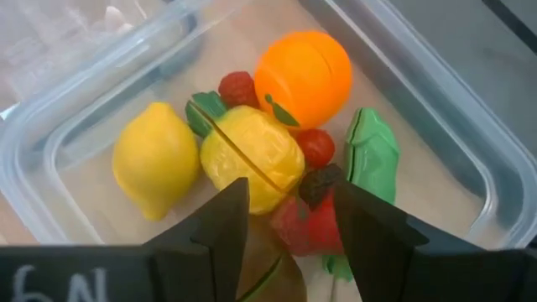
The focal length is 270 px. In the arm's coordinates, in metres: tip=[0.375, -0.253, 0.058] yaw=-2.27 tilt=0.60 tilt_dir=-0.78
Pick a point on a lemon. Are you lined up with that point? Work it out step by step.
Lemon: at (155, 159)
Where the gripper would land if lowered vertically: (285, 201)
Gap right in the image ≈ -0.063 m
Gap up in the image ≈ 0.019 m
Image right, in the arm's axes = (cos(yaw), sin(yaw)) = (cos(-2.27), sin(-2.27)) = (-0.644, -0.765)
Image up, in the arm's axes = (-sin(yaw), cos(yaw)) = (0.765, -0.644)
Move = gap right × image right + gap up × image up = -0.063 × (-0.644, -0.765) + 0.019 × (0.765, -0.644) = (0.055, 0.036) m
Target = tip + move = (0.375, -0.253) + (0.055, 0.036) = (0.430, -0.217) m
Length of the move = √(0.055² + 0.036²) = 0.066 m
Lined up (within 0.02 m)? 0.066 ≥ 0.02, so no
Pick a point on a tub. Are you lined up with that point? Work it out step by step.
Tub: at (436, 126)
Where the gripper would land if lowered vertically: (285, 201)
Gap right in the image ≈ 0.078 m
Gap up in the image ≈ 0.038 m
Image right, in the arm's axes = (cos(yaw), sin(yaw)) = (cos(-2.27), sin(-2.27)) = (-0.644, -0.765)
Image up, in the arm's axes = (-sin(yaw), cos(yaw)) = (0.765, -0.644)
Move = gap right × image right + gap up × image up = 0.078 × (-0.644, -0.765) + 0.038 × (0.765, -0.644) = (-0.021, -0.084) m
Target = tip + move = (0.375, -0.253) + (-0.021, -0.084) = (0.354, -0.337) m
Length of the move = √((-0.021)² + (-0.084)²) = 0.087 m
Lined up (within 0.02 m)? 0.087 ≥ 0.02, so no
